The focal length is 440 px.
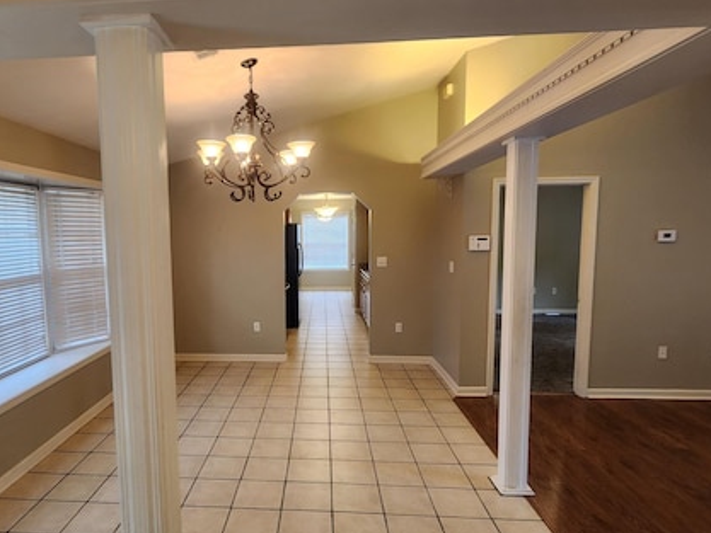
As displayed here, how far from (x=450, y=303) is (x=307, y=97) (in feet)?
8.24

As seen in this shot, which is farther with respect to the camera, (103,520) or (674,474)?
(674,474)

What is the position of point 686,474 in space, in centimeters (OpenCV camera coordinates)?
(214, 138, 321)

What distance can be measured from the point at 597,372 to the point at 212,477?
12.1 ft

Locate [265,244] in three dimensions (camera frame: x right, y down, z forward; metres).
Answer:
(-1.15, -0.27, 5.25)

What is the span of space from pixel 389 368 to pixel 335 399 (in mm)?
1193

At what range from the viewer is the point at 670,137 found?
4395mm

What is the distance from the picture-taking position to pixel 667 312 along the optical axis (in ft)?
14.8

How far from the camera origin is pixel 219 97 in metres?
3.36

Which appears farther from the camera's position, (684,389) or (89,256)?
(684,389)

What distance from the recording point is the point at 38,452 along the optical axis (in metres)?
2.79

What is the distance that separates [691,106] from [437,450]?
12.5ft

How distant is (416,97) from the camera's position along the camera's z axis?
522 cm

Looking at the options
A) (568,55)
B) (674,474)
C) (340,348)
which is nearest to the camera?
(568,55)

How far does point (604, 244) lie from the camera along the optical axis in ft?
14.6

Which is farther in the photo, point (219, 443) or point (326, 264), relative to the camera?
point (326, 264)

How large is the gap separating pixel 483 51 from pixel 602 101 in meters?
2.51

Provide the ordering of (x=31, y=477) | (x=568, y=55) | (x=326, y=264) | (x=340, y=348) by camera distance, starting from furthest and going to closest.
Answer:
1. (x=326, y=264)
2. (x=340, y=348)
3. (x=31, y=477)
4. (x=568, y=55)

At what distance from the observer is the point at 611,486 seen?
9.85 ft

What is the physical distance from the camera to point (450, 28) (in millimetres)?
1258

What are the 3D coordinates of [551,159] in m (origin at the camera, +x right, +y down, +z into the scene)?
(1.76, -0.99, 4.36)

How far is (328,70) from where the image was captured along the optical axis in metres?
3.46

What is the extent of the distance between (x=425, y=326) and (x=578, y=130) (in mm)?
2572
